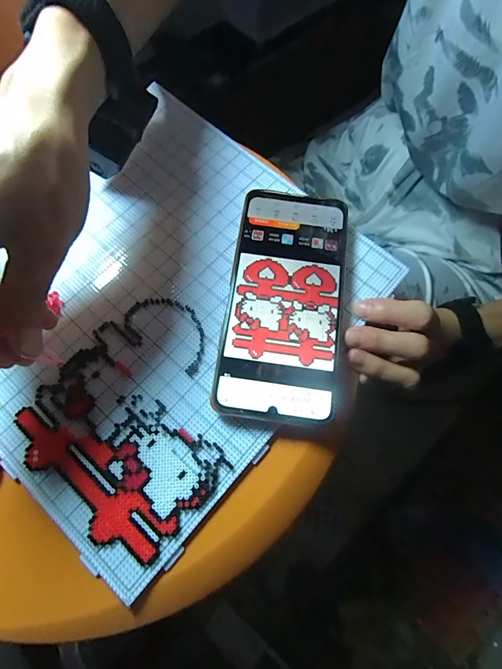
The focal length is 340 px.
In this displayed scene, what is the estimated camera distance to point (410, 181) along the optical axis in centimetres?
36.3

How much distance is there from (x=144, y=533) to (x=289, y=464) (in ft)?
0.308

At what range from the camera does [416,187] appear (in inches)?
14.24

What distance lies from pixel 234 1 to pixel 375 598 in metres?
1.176

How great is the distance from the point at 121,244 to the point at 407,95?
26.5cm

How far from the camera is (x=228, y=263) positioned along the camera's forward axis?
25.2 cm

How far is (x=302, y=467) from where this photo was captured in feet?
0.700

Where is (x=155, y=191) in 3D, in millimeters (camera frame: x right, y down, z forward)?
(-76, -114, 268)

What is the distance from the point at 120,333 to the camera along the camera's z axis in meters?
0.232

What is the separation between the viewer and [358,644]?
49.8 centimetres

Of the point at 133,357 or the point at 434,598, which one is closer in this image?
the point at 133,357

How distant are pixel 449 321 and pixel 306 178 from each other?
10.14 inches

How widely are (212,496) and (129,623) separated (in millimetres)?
79

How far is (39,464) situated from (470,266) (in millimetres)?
439

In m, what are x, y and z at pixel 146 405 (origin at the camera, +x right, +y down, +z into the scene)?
(-0.068, 0.046, 0.218)

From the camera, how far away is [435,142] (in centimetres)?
29.4

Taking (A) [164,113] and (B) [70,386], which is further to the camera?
(A) [164,113]

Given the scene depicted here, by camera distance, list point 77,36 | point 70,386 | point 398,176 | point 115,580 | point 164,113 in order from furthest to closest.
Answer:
point 398,176, point 164,113, point 70,386, point 115,580, point 77,36

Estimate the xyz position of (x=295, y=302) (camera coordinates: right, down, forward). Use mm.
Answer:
(31, -22, 230)

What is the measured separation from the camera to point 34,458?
8.06 inches

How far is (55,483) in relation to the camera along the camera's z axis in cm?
20.2

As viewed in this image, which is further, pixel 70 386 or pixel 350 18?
pixel 350 18

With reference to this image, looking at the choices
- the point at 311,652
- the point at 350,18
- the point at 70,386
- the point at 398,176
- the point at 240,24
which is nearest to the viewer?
the point at 70,386
